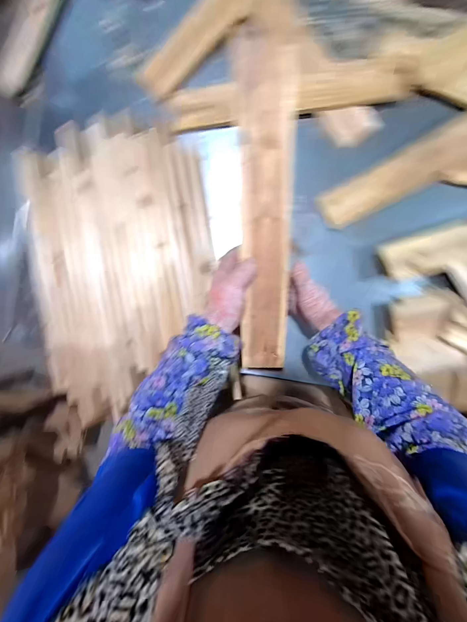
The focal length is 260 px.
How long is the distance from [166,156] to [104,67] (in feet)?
1.356

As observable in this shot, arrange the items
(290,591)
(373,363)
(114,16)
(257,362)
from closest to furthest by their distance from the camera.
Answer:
(290,591)
(373,363)
(257,362)
(114,16)

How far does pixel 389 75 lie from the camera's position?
0.561 meters

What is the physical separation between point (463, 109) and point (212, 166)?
0.527 metres

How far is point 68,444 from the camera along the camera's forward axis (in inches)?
44.65

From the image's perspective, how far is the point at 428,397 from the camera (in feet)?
1.131

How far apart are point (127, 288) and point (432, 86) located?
747mm

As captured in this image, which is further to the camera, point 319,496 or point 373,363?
point 373,363

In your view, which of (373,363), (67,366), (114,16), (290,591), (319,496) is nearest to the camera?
(290,591)

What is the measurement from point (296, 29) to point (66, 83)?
55.3cm

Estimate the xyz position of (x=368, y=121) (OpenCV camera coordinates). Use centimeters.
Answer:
(29.1, -40.8, 55.6)

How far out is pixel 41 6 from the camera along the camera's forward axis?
55.0 centimetres

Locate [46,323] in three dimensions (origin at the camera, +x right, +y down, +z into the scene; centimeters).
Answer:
(-41.1, 2.7, 57.0)

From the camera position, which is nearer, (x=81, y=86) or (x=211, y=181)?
(x=211, y=181)

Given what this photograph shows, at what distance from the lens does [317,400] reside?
692mm

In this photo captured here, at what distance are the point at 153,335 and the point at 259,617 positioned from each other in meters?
0.449

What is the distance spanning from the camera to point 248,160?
1.234 feet

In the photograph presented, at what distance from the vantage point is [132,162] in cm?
50.9

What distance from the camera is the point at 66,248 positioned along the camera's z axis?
1.723ft

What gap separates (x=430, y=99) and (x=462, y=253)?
0.329 metres

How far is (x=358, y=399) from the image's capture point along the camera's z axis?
1.307 feet

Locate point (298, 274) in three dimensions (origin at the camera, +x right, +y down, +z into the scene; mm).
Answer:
(107, -59, 424)

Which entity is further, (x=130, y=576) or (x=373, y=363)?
(x=373, y=363)
